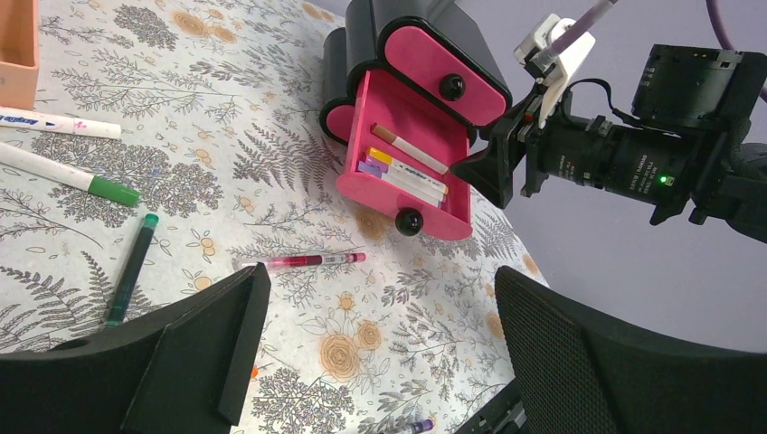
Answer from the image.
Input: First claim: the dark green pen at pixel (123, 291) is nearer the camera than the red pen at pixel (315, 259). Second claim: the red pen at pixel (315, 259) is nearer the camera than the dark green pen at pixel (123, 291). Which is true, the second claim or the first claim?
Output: The first claim
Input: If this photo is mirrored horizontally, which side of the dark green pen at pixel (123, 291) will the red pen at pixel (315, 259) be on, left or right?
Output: Left
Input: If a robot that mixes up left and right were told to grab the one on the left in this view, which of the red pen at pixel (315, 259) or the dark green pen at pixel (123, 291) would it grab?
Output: The red pen
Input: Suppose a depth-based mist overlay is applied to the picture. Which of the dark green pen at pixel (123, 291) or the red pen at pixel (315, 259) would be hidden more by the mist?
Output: The red pen
